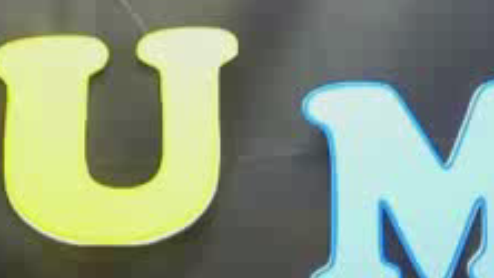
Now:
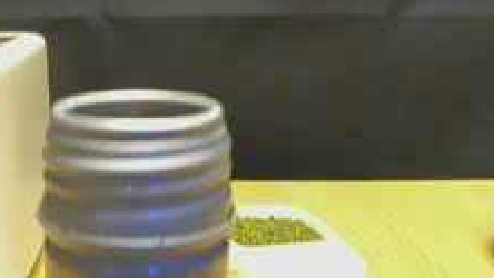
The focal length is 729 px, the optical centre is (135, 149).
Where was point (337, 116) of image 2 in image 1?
out of view
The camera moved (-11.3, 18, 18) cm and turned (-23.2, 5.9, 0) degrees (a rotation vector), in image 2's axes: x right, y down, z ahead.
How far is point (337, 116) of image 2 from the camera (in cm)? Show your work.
Same point in image 1: out of view, so can't triangulate
Estimated depth ~ 69.5 cm
